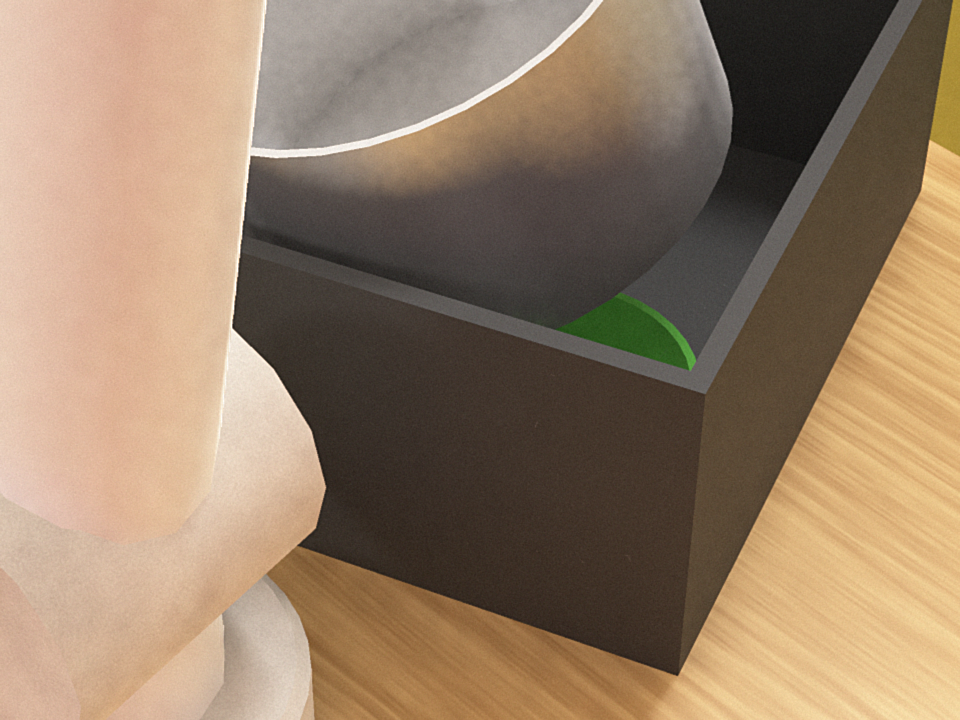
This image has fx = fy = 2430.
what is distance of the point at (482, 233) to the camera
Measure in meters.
about 0.71 metres
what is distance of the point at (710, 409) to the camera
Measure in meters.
about 0.68 metres
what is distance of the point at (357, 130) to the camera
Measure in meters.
about 0.84 metres
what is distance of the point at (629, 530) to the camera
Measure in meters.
about 0.71 metres
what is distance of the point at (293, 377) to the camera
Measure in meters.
about 0.73 metres
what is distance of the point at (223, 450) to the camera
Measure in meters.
about 0.64 metres
